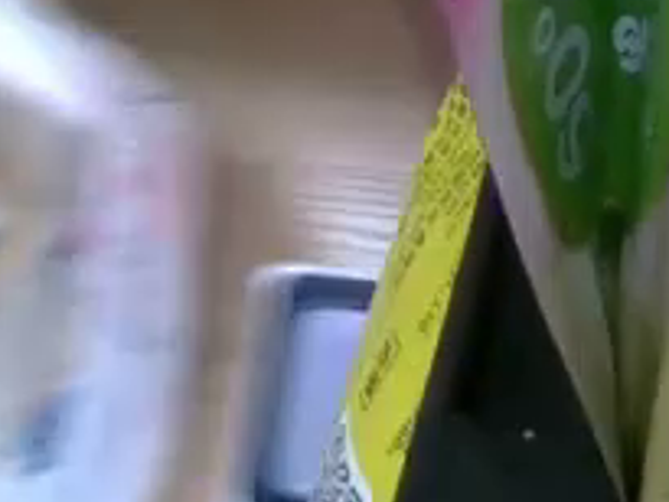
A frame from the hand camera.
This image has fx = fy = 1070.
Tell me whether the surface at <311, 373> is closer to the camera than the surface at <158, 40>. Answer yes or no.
Yes.
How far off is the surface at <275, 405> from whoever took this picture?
15.6 inches.
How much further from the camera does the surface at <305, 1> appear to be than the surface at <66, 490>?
4.9 inches.
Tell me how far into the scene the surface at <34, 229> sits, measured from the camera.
21.2 inches.
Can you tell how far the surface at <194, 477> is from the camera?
18.6 inches.
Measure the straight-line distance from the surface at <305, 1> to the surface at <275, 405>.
8.7 inches.
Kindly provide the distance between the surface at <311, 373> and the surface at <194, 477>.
4.2 inches.
